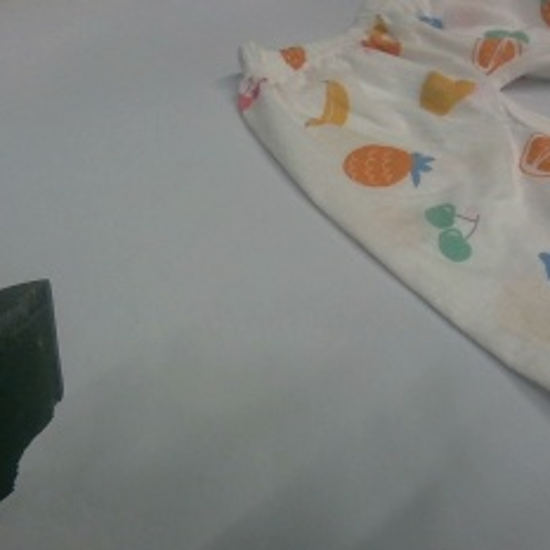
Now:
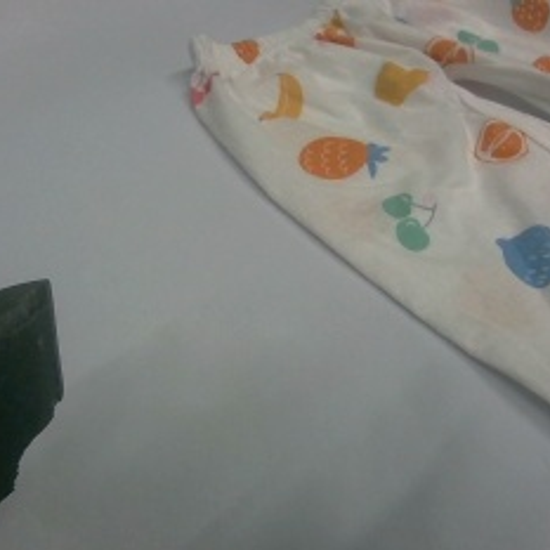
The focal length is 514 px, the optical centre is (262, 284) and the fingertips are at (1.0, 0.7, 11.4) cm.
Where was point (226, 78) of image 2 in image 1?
[274, 84]
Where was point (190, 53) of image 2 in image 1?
[239, 59]
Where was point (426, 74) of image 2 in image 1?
[472, 85]
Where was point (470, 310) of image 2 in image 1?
[510, 322]
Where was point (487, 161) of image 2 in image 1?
[532, 174]
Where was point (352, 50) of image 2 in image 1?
[398, 59]
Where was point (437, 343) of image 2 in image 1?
[477, 354]
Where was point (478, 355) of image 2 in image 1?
[517, 367]
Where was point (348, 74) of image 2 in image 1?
[393, 82]
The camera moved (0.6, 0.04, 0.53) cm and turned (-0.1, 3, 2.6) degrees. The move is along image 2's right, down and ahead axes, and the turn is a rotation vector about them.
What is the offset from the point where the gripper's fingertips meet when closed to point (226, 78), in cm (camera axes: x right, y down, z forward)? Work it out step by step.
In image 1: (274, 84)
Lens distortion: small
Without the rotation = (274, 84) rotated by (0.1, -3, -2.6) degrees = (238, 83)
Disparity in x = 238 − 226 = 12 px
Pixels from centre = 238 − 262 = -24 px
Depth = (focal length × move right − pixels from centre × move ahead) ÷ disparity = (514 × 0.6 − (-24) × 0.53) ÷ 12 = (308.4 − (-12.72)) ÷ 12 = 321.12 ÷ 12 = 26.8 cm
Right of the camera = (x − centre x) × depth ÷ focal length = (226 − 262) × 26.8 ÷ 514 = -1.9 cm
Down from the camera = (y − centre y) × depth ÷ focal length = (78 − 284) × 26.8 ÷ 514 = -10.7 cm
From the fingertips = (right, down, depth) − fingertips = (-1.9, -10.7, 26.8) − (1.0, 0.7, 11.4) = (-2.9, -11.4, 15.4) cm
Between the fingers? no
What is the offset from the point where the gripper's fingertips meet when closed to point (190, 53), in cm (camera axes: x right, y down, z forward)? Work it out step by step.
In image 1: (239, 59)
Lens distortion: small
Without the rotation = (239, 59) rotated by (0.1, -3, -2.6) degrees = (202, 59)
Disparity in x = 202 − 190 = 12 px
Pixels from centre = 202 − 262 = -60 px
Depth = (focal length × move right − pixels from centre × move ahead) ÷ disparity = (514 × 0.6 − (-60) × 0.53) ÷ 12 = (308.4 − (-31.8)) ÷ 12 = 340.2 ÷ 12 = 28.3 cm
Right of the camera = (x − centre x) × depth ÷ focal length = (190 − 262) × 28.3 ÷ 514 = -4.0 cm
Down from the camera = (y − centre y) × depth ÷ focal length = (53 − 284) × 28.3 ÷ 514 = -12.7 cm
From the fingertips = (right, down, depth) − fingertips = (-4.0, -12.7, 28.3) − (1.0, 0.7, 11.4) = (-5.0, -13.4, 16.9) cm
Between the fingers? no
